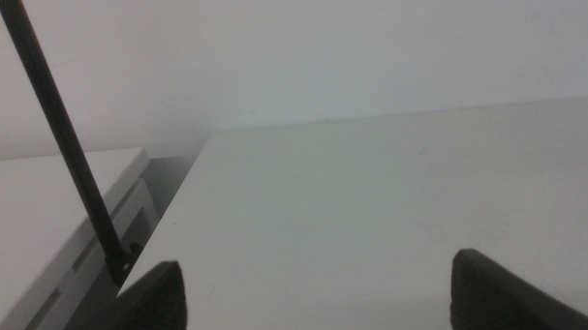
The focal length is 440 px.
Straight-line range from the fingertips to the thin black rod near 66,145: 39.0 centimetres.
